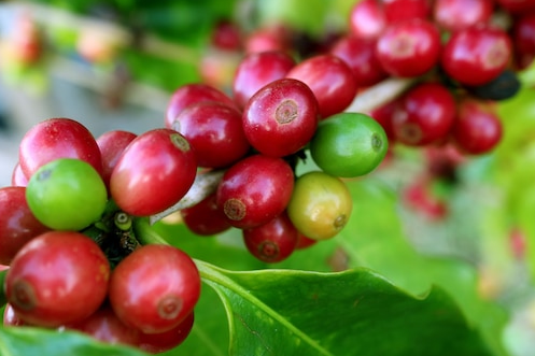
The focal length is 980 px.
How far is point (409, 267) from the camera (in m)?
0.239
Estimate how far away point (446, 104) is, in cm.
19.4
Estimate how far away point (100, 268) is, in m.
0.140
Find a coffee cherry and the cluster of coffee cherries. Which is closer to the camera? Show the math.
Coffee cherry: at (57, 279), depth ≈ 13.6 cm
Cluster of coffee cherries: at (277, 151), depth ≈ 15.8 cm
Depths: 13.6 < 15.8
Closer to the camera: coffee cherry
